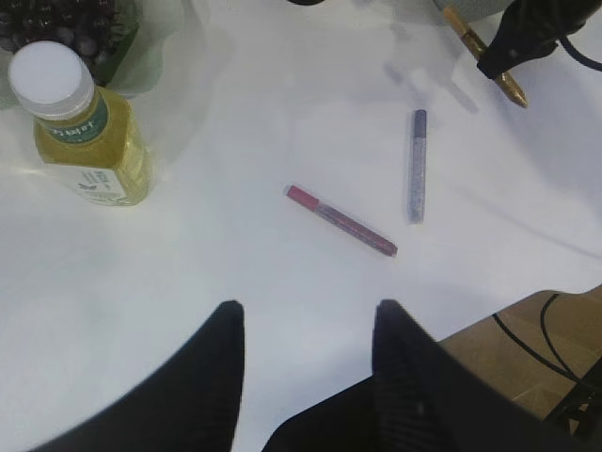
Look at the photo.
Query: Does the end effector need a leftward or rightward shift to align with the bottle?
Result: left
Query: Looking at this photo, what's the depth of the bottle, in inches? Round it. Digits only.
Result: 12
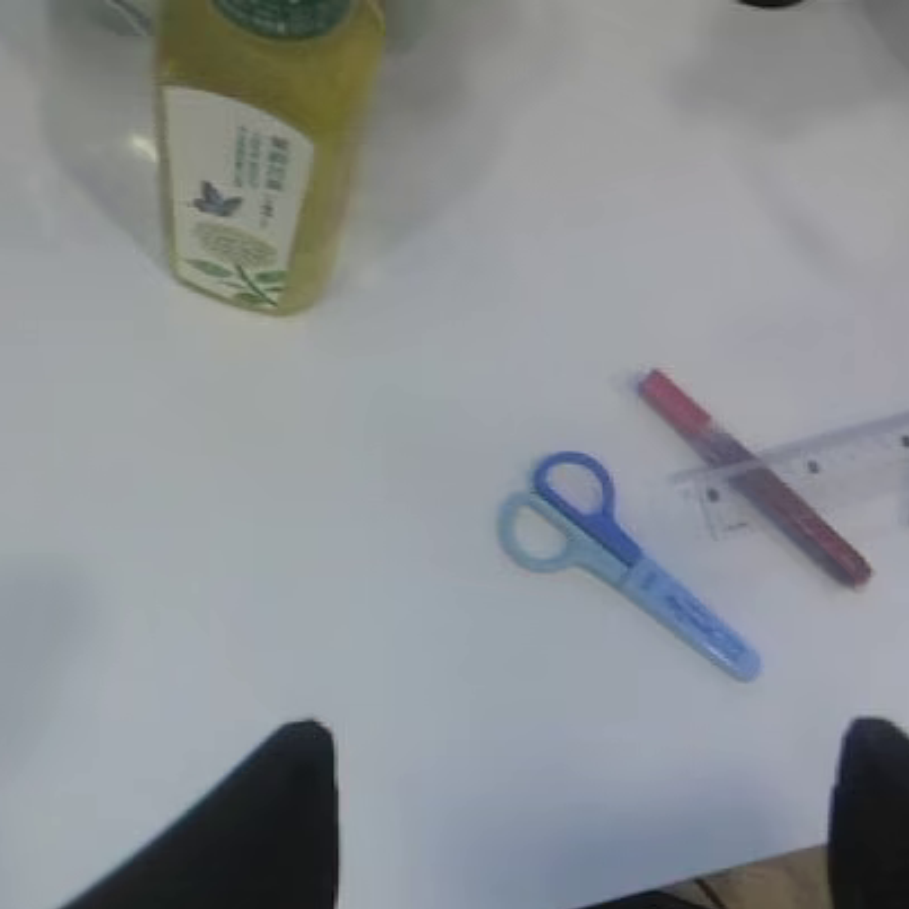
Query: Does the end effector need a leftward or rightward shift to align with the bottle?
Result: left
Query: Looking at this photo, what's the depth of the bottle, in inches? Round it. Digits only.
Result: 12
